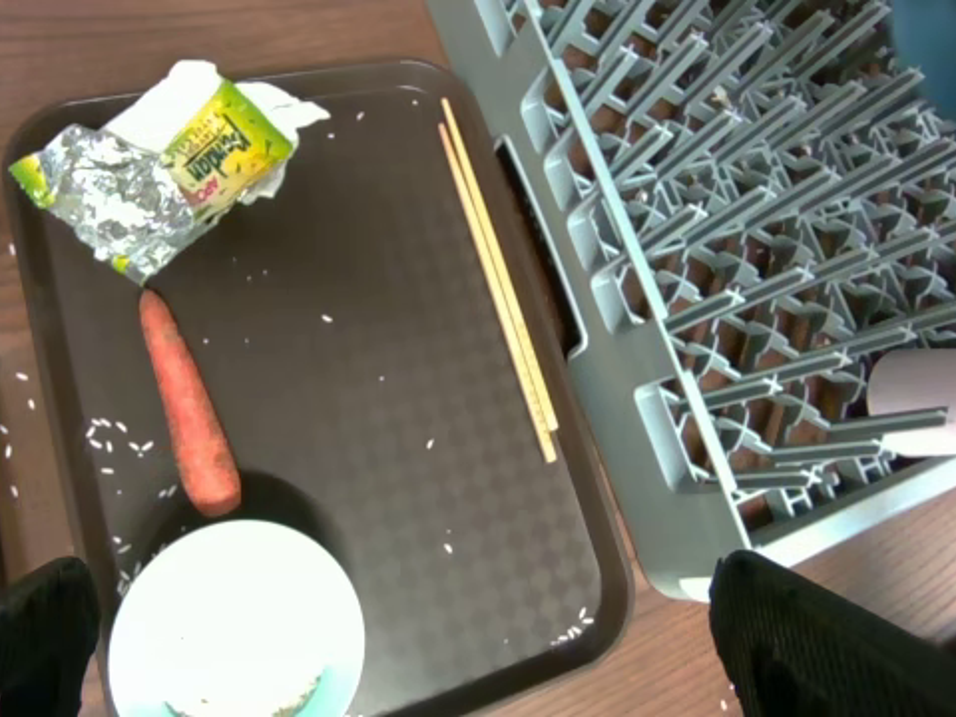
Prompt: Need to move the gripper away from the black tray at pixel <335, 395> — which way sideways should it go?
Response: Right.

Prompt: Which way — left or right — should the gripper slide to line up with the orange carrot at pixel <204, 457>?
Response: Left.

